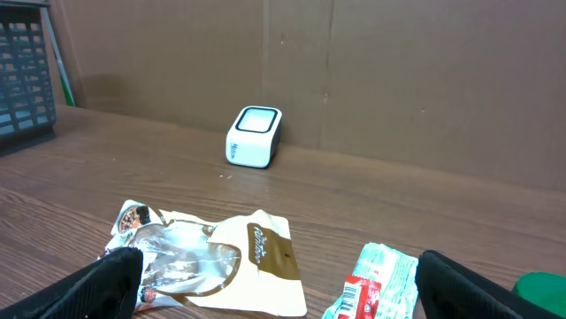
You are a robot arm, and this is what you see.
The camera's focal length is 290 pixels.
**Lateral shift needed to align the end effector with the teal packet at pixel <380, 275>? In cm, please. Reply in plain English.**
Around 10.3 cm to the right.

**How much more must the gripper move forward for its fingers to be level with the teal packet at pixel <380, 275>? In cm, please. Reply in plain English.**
It's 14.7 cm.

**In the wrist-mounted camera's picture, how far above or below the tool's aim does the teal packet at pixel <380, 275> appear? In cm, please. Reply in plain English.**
16.1 cm down in the wrist view.

